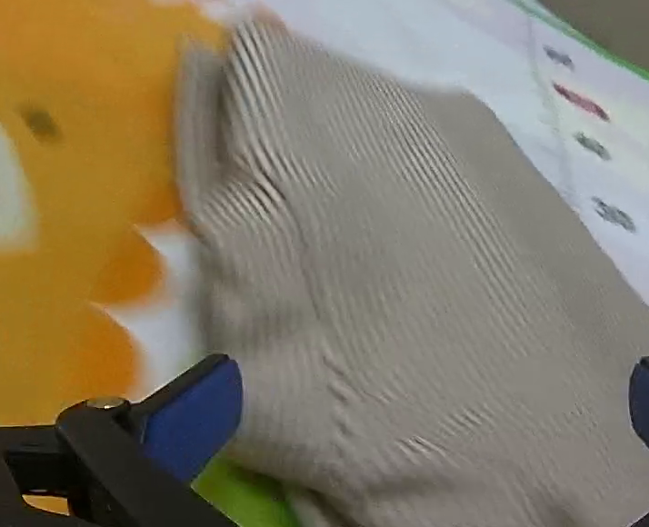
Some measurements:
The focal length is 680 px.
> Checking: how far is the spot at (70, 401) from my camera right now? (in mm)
about 176 mm
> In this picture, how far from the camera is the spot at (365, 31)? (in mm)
about 459 mm
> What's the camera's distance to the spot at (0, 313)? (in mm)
about 183 mm
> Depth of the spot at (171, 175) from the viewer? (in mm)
about 262 mm
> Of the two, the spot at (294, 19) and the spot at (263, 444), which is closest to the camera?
the spot at (263, 444)
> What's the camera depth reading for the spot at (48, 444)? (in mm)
about 91 mm
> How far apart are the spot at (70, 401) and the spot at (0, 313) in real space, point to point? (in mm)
about 35 mm
